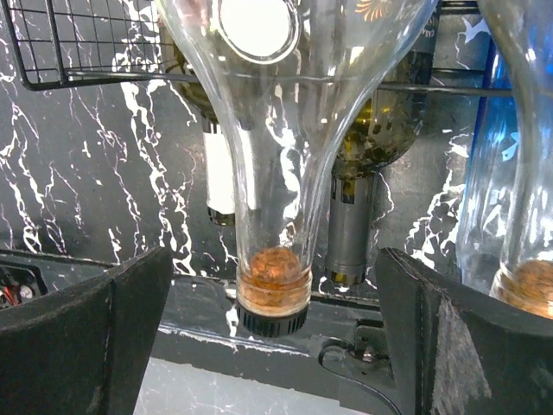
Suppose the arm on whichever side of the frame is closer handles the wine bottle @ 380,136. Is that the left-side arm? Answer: no
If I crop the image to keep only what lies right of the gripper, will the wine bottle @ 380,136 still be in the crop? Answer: yes
